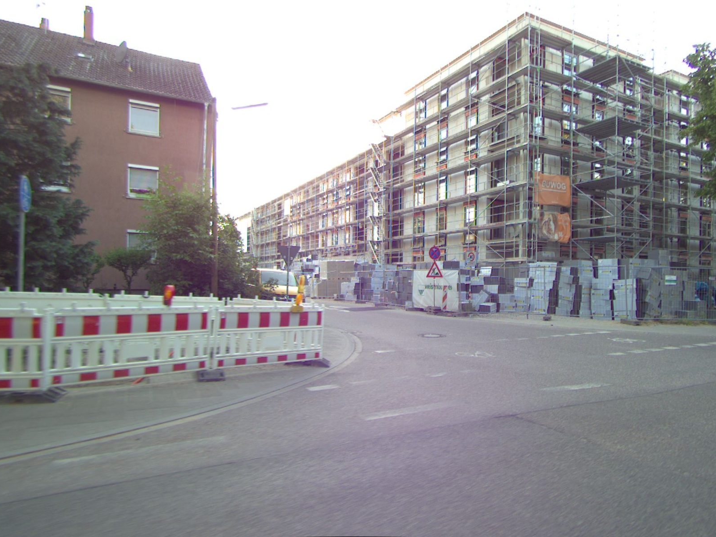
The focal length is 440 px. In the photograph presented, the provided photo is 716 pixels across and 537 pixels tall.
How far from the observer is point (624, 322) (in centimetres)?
1500

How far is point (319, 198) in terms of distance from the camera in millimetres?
52189

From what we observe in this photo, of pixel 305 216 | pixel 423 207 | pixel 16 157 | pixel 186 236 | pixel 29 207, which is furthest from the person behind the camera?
pixel 305 216

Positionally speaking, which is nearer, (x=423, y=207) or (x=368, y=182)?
(x=423, y=207)

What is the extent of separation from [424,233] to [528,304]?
42.3 ft

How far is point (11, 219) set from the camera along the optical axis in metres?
8.97

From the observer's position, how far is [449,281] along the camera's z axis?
19.2 m

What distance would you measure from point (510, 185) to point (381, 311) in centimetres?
1164

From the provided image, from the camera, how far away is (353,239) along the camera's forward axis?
41.7m

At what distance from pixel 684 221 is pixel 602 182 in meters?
13.0

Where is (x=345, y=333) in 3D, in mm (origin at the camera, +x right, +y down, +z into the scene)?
(-353, 1776, 12592)

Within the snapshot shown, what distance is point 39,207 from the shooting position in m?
10.1

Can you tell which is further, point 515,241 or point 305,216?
point 305,216

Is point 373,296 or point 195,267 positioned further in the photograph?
point 373,296

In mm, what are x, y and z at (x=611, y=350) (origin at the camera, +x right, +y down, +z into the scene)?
(5647, 1754, 9803)

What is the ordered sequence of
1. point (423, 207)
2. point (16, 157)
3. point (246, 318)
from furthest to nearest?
point (423, 207)
point (16, 157)
point (246, 318)

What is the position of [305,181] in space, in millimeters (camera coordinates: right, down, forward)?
(-6466, -10412, 54992)

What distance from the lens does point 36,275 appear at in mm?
10123

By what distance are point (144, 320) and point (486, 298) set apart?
55.8 ft

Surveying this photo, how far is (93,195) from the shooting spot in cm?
1870

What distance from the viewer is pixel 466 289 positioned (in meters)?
19.4

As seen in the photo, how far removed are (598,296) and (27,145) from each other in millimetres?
22770

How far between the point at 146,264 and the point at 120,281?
4179 millimetres
